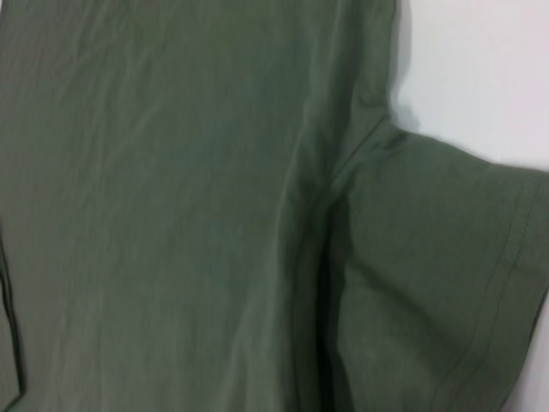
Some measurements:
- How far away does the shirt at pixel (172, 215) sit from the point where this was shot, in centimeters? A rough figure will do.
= 33
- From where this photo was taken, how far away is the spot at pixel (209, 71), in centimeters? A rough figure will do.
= 35
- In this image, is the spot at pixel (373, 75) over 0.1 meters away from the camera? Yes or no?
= yes
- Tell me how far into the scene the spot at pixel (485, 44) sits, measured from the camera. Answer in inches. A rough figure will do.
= 9
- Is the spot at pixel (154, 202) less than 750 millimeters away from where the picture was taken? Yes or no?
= yes
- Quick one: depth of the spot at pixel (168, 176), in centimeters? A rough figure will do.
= 34
